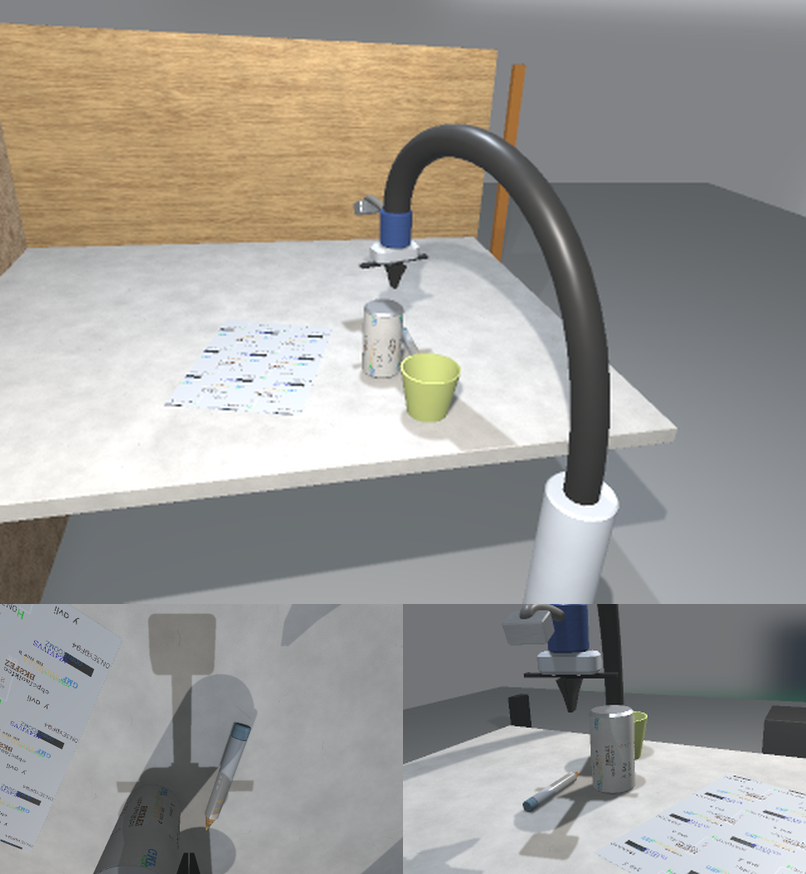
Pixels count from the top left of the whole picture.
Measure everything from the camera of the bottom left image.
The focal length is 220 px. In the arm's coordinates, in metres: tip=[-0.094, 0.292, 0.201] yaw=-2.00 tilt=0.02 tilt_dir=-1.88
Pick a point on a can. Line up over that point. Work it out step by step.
Can: at (138, 859)
Going straight down, the gripper lands at: (188, 769)
Gap right in the picture ≈ -0.036 m
Gap up in the picture ≈ -0.017 m
Picture right, in the arm's axes = (cos(yaw), sin(yaw)) = (cos(-2.00), sin(-2.00)) = (-0.416, -0.909)
Picture up, in the arm's axes = (-sin(yaw), cos(yaw)) = (0.909, -0.416)
Move = gap right × picture right + gap up × picture up = -0.036 × (-0.416, -0.909) + (-0.017) × (0.909, -0.416) = (0.000, 0.040) m
Target = tip + move = (-0.094, 0.292) + (0.000, 0.040) = (-0.094, 0.332) m
Distance to move = √(0.000² + 0.040²) = 0.040 m
Lined up before moving (within 0.02 m)? 0.040 ≥ 0.02, so no
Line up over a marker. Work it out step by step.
Marker: at (226, 772)
Going straight down, the gripper lands at: (188, 769)
Gap right in the picture ≈ 0.041 m
Gap up in the picture ≈ 0.004 m
Picture right, in the arm's axes = (cos(yaw), sin(yaw)) = (cos(-2.00), sin(-2.00)) = (-0.416, -0.909)
Picture up, in the arm's axes = (-sin(yaw), cos(yaw)) = (0.909, -0.416)
Move = gap right × picture right + gap up × picture up = 0.041 × (-0.416, -0.909) + 0.004 × (0.909, -0.416) = (-0.013, -0.039) m
Target = tip + move = (-0.094, 0.292) + (-0.013, -0.039) = (-0.107, 0.253) m
Distance to move = √((-0.013)² + (-0.039)²) = 0.041 m
Lined up before moving (within 0.02 m)? 0.041 ≥ 0.02, so no
